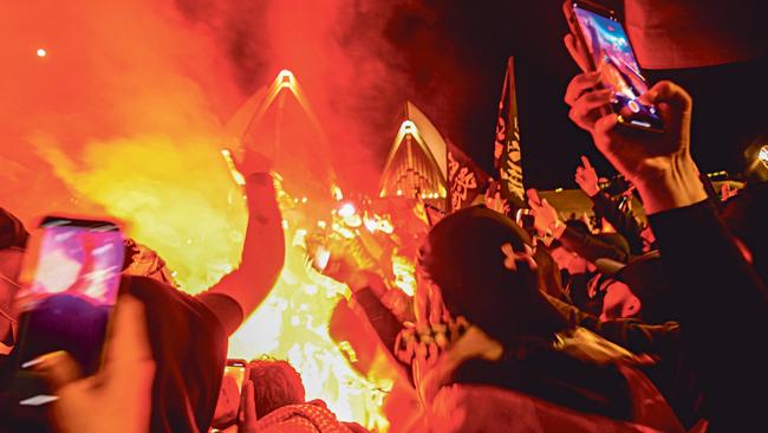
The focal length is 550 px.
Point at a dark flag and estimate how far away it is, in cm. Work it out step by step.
Location: (509, 143)
Edge pixels: (509, 57), (514, 207)
Apparent size = √((514 - 509)² + (207 - 57)²) = 150 px
True size ≈ 100.0 cm
Distance = focal length × true size / apparent size = 550 × 100.0 / 150 = 366.7 cm
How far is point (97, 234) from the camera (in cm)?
80.3
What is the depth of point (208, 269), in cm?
472.9
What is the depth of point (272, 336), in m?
4.269
